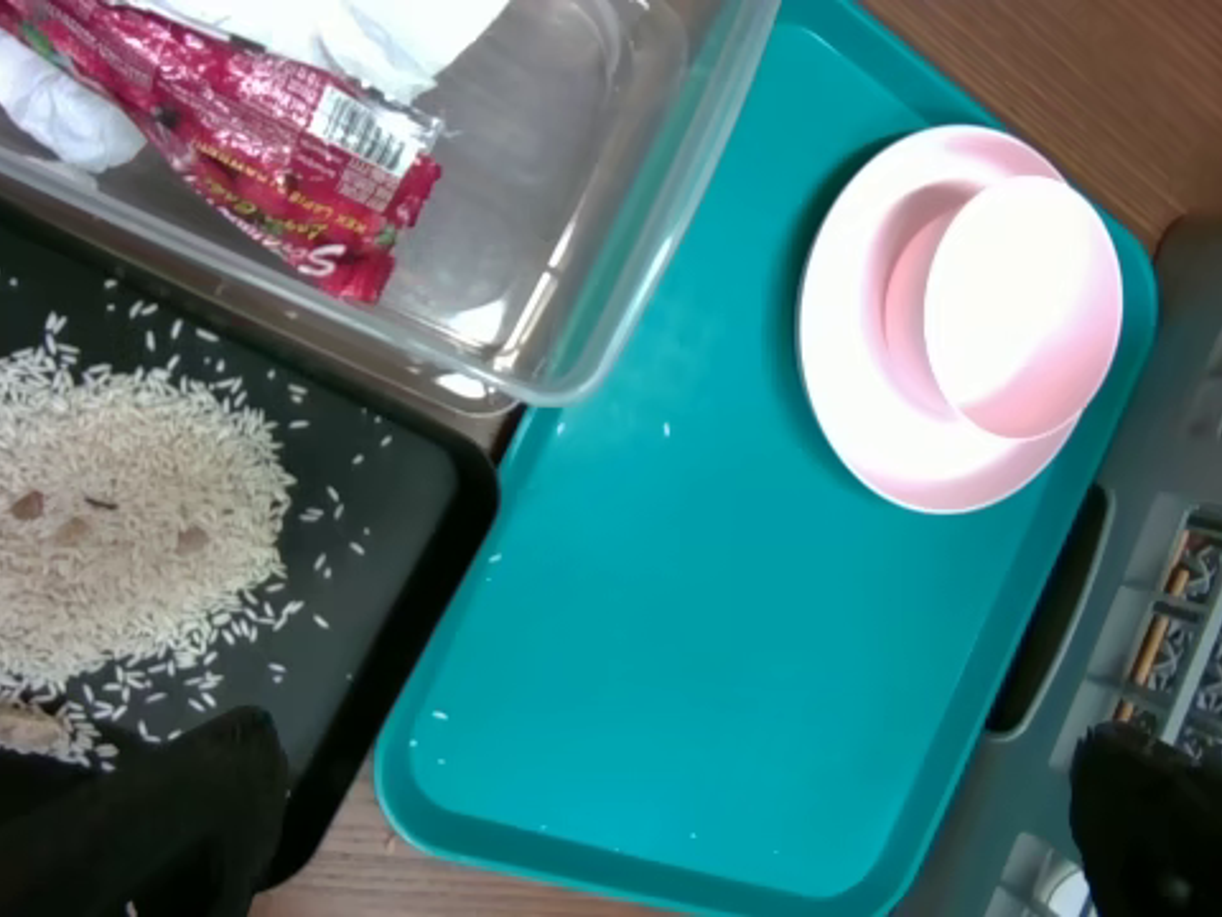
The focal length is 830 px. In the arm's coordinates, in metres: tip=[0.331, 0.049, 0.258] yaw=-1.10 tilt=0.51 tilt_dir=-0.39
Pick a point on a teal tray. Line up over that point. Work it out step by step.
Teal tray: pixel (683, 729)
Where the gripper would land: (428, 463)
Gap right in the image ≈ 0.115 m
Gap up in the image ≈ -0.135 m
Image right, in the arm's axes = (cos(yaw), sin(yaw)) = (cos(-1.10), sin(-1.10)) = (0.454, -0.891)
Image up, in the arm's axes = (-sin(yaw), cos(yaw)) = (0.891, 0.454)
Move = gap right × image right + gap up × image up = 0.115 × (0.454, -0.891) + (-0.135) × (0.891, 0.454) = (-0.068, -0.164) m
Goal = tip + move = (0.331, 0.049) + (-0.068, -0.164) = (0.263, -0.115) m
Length of the move = √((-0.068)² + (-0.164)²) = 0.178 m
Lined up already (within 0.02 m)? 0.178 ≥ 0.02, so no
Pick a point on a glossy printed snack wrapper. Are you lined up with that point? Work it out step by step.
Glossy printed snack wrapper: pixel (304, 156)
Where the gripper would land: (428, 463)
Gap right in the image ≈ -0.041 m
Gap up in the image ≈ 0.109 m
Image right, in the arm's axes = (cos(yaw), sin(yaw)) = (cos(-1.10), sin(-1.10)) = (0.454, -0.891)
Image up, in the arm's axes = (-sin(yaw), cos(yaw)) = (0.891, 0.454)
Move = gap right × image right + gap up × image up = -0.041 × (0.454, -0.891) + 0.109 × (0.891, 0.454) = (0.079, 0.086) m
Goal = tip + move = (0.331, 0.049) + (0.079, 0.086) = (0.410, 0.135) m
Length of the move = √(0.079² + 0.086²) = 0.117 m
Lined up (within 0.02 m)? 0.117 ≥ 0.02, so no
